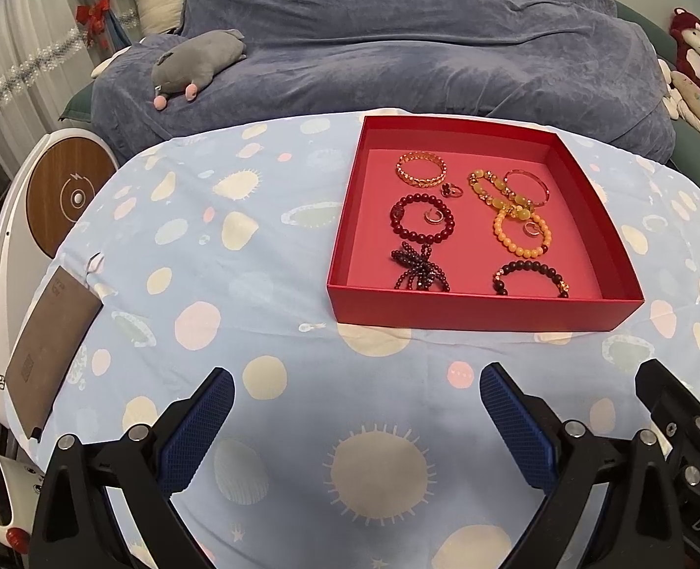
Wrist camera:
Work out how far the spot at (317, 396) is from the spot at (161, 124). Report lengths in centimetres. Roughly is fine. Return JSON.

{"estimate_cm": 106}

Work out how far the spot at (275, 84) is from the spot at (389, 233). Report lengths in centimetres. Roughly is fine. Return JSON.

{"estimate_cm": 76}

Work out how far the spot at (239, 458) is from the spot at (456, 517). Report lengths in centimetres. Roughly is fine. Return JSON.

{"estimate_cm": 15}

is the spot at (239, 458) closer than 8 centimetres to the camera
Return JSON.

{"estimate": false}

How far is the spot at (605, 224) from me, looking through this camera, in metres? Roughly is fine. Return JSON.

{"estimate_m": 0.20}

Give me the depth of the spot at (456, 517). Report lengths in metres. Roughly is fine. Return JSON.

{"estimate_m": 0.14}

